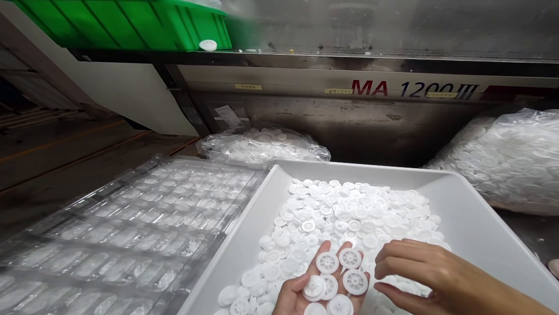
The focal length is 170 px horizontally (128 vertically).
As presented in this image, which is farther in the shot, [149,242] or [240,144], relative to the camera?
[240,144]

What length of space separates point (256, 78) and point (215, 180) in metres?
0.37

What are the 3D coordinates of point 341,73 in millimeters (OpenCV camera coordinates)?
(161, -291, 418)

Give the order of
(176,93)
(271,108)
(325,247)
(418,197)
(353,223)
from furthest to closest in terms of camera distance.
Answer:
(176,93) → (271,108) → (418,197) → (353,223) → (325,247)

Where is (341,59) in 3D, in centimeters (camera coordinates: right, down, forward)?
(23.2, -48.7, 60.1)

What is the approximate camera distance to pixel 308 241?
318 mm

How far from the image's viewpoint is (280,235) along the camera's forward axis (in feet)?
1.13

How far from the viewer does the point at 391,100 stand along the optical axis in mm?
411

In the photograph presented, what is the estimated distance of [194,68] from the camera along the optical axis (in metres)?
0.53

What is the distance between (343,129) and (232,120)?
1.187ft

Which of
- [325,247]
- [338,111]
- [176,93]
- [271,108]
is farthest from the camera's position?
[176,93]

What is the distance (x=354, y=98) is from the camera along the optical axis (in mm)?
431

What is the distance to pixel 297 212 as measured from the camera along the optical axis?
37.3 centimetres

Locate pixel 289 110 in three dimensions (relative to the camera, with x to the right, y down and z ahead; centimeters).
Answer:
(3.5, -18.8, 51.2)

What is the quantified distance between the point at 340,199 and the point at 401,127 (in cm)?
35.7

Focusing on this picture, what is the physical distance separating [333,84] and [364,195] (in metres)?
0.40

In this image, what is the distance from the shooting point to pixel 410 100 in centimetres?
39.6

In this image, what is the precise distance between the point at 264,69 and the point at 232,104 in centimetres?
16.1

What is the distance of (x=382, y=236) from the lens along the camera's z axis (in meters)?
0.28

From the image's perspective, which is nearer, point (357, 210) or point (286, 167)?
point (357, 210)

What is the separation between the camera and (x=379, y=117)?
449 mm

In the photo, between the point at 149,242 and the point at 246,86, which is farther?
the point at 246,86

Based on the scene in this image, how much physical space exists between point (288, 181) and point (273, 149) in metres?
0.12
